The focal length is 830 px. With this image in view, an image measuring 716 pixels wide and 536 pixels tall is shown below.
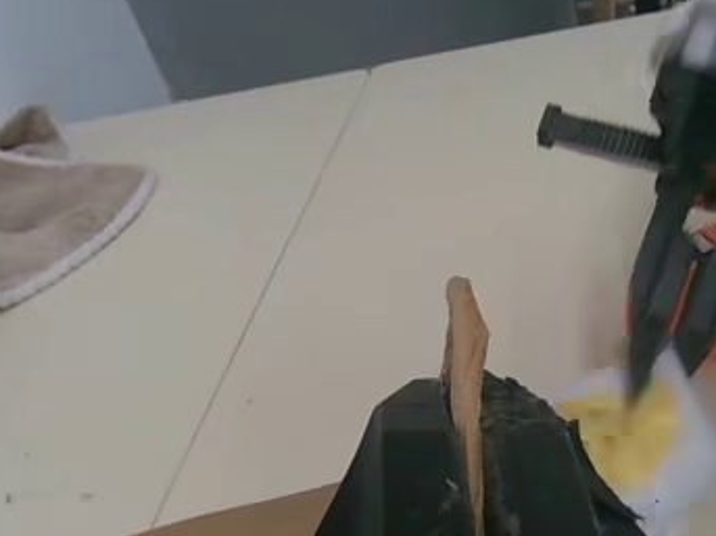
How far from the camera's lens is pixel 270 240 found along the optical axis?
0.515m

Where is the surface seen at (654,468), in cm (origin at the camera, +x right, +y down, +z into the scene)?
(8.5, 5.8, 23.0)

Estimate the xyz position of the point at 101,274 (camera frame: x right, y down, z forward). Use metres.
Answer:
(-0.167, 0.005, 0.544)

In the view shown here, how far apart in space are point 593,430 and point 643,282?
0.153 feet

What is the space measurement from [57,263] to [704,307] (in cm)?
43.7

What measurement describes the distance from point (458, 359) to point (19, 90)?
83.2 cm

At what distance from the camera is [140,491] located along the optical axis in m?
0.366

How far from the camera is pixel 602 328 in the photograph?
1.182ft

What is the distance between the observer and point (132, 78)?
987 millimetres

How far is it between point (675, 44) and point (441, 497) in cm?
19.4

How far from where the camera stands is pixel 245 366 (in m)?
0.417

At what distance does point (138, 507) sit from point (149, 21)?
2.497 ft

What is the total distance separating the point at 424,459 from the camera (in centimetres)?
6.9

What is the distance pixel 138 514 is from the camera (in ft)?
1.165

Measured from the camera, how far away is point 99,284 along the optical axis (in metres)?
0.535

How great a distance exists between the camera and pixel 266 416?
1.253 feet

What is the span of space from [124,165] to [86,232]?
0.088 metres

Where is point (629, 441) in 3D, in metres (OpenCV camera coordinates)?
(0.079, 0.051, 0.234)
